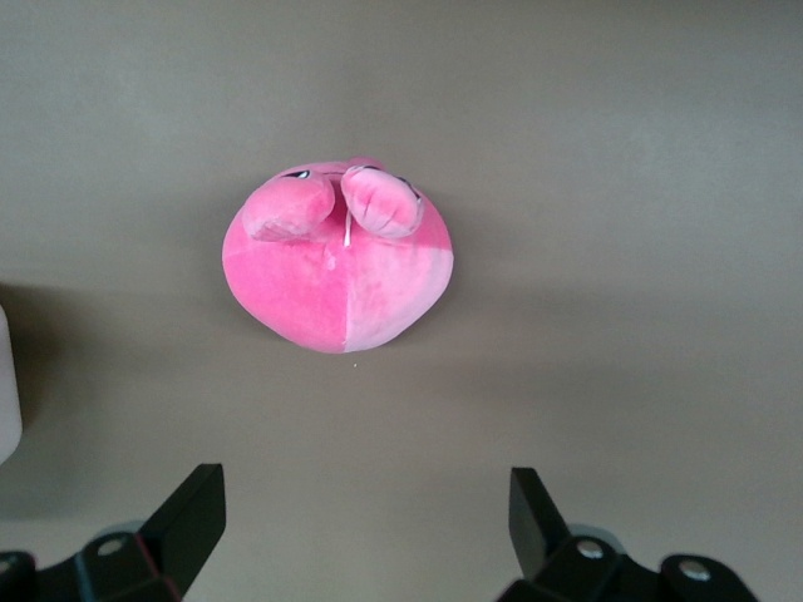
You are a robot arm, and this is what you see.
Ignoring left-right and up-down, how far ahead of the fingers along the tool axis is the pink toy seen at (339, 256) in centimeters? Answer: 17.6
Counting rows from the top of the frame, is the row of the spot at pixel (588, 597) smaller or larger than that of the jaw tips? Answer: larger
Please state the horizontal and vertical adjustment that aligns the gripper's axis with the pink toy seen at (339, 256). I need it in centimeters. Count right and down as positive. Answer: -3.2, -7.1
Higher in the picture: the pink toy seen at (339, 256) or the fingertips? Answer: the pink toy seen at (339, 256)
